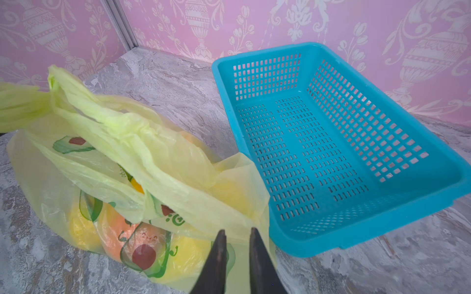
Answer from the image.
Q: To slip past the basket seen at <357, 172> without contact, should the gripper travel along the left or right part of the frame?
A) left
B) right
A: A
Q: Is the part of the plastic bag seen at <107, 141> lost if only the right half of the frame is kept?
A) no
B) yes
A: B
